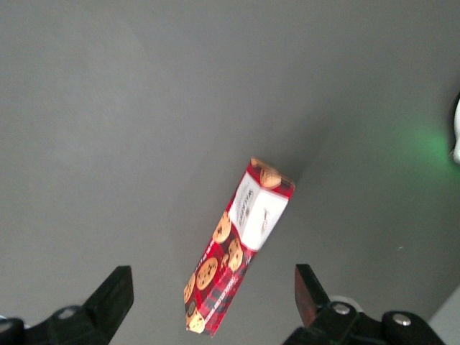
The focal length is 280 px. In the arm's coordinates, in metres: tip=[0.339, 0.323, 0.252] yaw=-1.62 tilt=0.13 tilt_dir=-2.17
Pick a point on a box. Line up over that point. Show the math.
Box: at (256, 206)
Spot straight below the gripper: (203, 172)
Offset right in the image ≈ 0.059 m
Offset up in the image ≈ -0.023 m
Image right, in the arm's axes = (cos(yaw), sin(yaw)) = (cos(-1.62), sin(-1.62)) = (-0.049, -0.999)
Image up, in the arm's axes = (-sin(yaw), cos(yaw)) = (0.999, -0.049)
Move = offset right × image right + offset up × image up = 0.059 × (-0.049, -0.999) + (-0.023) × (0.999, -0.049) = (-0.026, -0.058) m
New position = tip + move = (0.339, 0.323) + (-0.026, -0.058) = (0.313, 0.265) m
Length of the move = √((-0.026)² + (-0.058)²) = 0.064 m
Lined up already (within 0.02 m)? 0.064 ≥ 0.02, so no
